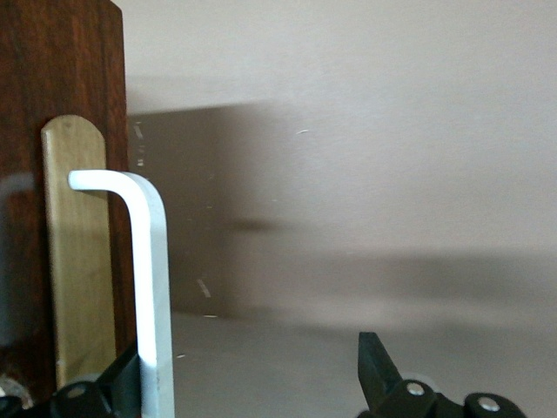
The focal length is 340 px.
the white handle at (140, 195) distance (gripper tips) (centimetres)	9.0
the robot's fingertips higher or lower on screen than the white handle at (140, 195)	lower
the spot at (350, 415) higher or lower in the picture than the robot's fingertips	lower
